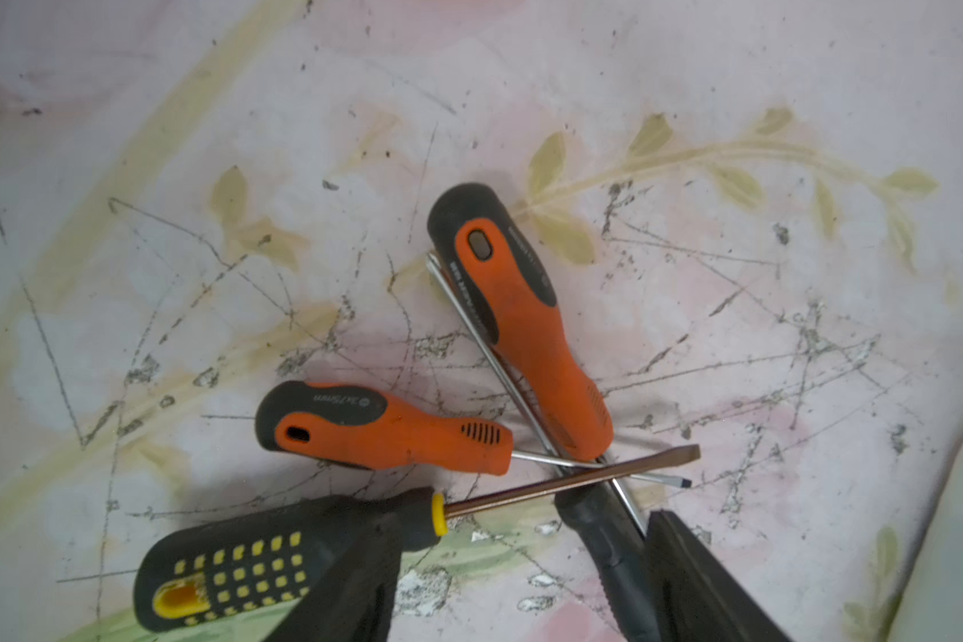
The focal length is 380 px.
In the end effector frame, the vertical misalignment between the approach axis and the dotted black-and-yellow screwdriver at (232,570) is three centimetres down.
Seen from the wrist camera, the black Deli screwdriver at (605,549) is offset from the fingertips by three centimetres right.
Relative to where the gripper currently aims, the small orange-handled screwdriver at (386,429) lies five centimetres left and zero centimetres up.
Lining my fingers up with the dotted black-and-yellow screwdriver at (232,570) takes a sideways move of nine centimetres left.
The alignment correction needed for the large orange-handled screwdriver at (528,316) in the gripper frame is zero centimetres right and three centimetres up.
The forward offset of the dotted black-and-yellow screwdriver at (232,570) from the gripper's fingertips along the approach axis is one centimetre.
